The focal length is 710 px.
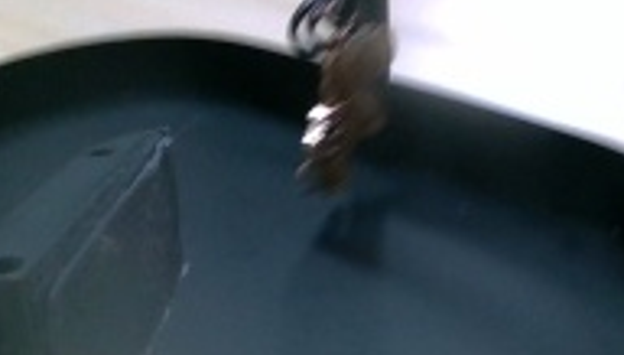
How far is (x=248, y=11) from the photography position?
45.3 centimetres

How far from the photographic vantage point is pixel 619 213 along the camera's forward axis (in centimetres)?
20.6

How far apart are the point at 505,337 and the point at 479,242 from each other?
4.1 cm

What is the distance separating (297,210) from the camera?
0.242 metres

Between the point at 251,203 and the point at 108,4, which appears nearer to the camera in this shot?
the point at 251,203

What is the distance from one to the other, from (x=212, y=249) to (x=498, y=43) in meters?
0.221

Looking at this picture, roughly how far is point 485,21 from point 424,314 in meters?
0.264

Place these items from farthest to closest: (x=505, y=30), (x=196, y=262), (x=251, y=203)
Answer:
1. (x=505, y=30)
2. (x=251, y=203)
3. (x=196, y=262)

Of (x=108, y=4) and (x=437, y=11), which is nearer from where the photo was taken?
(x=437, y=11)

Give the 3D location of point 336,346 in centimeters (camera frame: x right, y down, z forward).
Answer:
(0.7, 4.3, 18.6)

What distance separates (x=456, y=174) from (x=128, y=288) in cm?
18.0

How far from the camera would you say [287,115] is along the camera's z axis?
30.2 cm

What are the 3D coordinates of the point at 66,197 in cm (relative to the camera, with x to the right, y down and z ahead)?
(-2.6, 0.2, 8.1)

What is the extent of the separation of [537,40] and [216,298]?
25.2 cm

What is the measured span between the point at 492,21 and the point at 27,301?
0.383 m

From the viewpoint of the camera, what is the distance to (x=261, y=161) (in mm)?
274

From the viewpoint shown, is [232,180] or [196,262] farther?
[232,180]

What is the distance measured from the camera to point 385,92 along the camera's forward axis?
24.7 cm

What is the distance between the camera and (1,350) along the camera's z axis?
69 millimetres

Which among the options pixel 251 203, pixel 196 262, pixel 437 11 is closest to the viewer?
pixel 196 262

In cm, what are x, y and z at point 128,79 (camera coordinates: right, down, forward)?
(-8.2, -4.5, 32.8)

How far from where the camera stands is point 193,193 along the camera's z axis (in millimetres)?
259

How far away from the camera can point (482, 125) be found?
234mm
